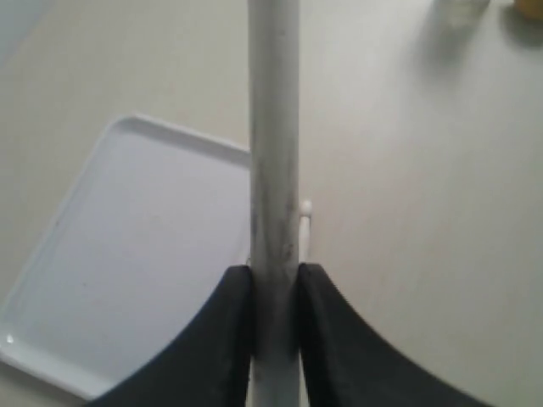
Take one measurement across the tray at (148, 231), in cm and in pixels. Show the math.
Physical size ≈ 26.6 cm
Opposite edges: (62, 388), (209, 137)
Apparent size = √((209 − 62)² + (388 − 137)²) = 291 px
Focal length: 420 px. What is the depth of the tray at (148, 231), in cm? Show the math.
Distance = focal length × physical size ÷ apparent size = 420 × 26.6 ÷ 291 = 38.4 cm
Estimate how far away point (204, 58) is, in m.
0.504
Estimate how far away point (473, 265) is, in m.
0.394
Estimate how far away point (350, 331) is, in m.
0.082
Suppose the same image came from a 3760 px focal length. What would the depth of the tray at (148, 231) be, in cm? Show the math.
Distance = focal length × physical size ÷ apparent size = 3760 × 26.6 ÷ 291 = 343.7 cm
